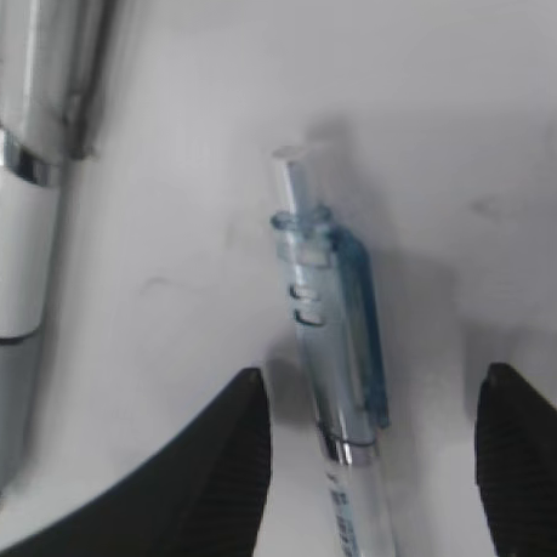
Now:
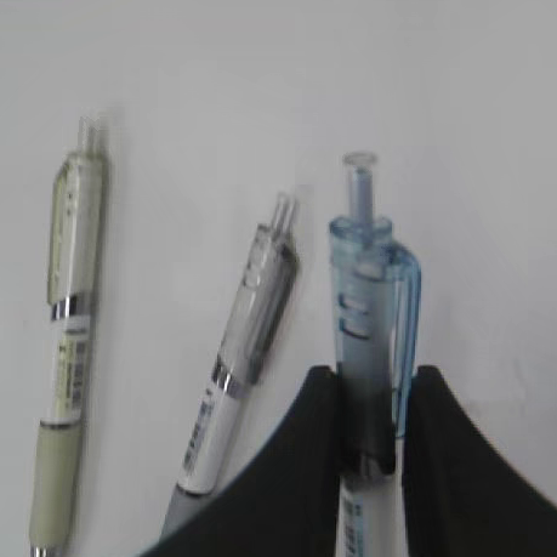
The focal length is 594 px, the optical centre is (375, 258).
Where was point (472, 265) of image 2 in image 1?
out of view
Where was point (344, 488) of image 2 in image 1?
on the gripper
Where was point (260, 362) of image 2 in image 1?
[81, 120]
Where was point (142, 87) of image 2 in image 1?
out of view
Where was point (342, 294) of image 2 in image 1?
moved
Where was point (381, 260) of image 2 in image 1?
moved
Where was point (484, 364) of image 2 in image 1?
[518, 133]
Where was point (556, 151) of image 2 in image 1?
out of view
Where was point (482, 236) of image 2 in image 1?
out of view
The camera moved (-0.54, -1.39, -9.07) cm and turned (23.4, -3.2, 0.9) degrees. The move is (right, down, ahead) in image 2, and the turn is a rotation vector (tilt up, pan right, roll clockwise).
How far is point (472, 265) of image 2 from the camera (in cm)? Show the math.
Same point in image 1: out of view, so can't triangulate
Estimated depth ≈ 18.9 cm
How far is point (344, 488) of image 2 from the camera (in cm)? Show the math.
Same point in image 1: it moves with the camera, so can't triangulate
Estimated depth ≈ 11.7 cm
